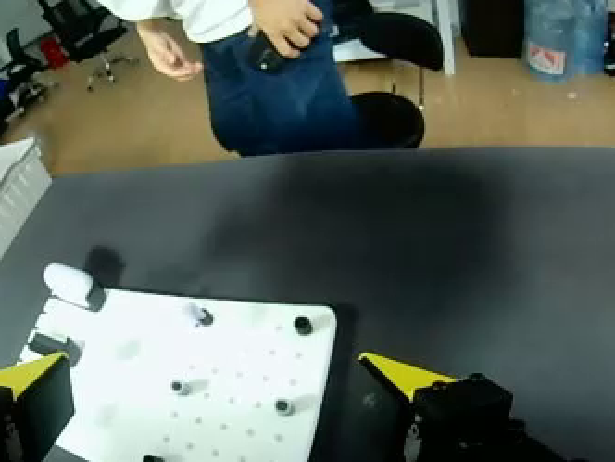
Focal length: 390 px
Operator: Need the farther of the board at <267, 431> and the case at <67, 284> from the camera.
Robot: the case
Operator: The point at <176, 453>: more than 18 centimeters from the lens or not?
Robot: yes
Operator: What depth does the camera see the point at <367, 114> at?
Robot: about 113.9 centimeters
Operator: camera to the point at <425, 219> distance pls
Robot: about 32.5 centimeters
Operator: With the point at <399, 288> as zero, what's the depth of the point at <191, 82>?
Robot: about 204.2 centimeters
Operator: camera to the point at <145, 366> longer than camera to the point at <454, 199>?
Robot: no
Operator: From the case at <67, 284>, how far is the board at <267, 431>?
Robot: about 23.5 centimeters
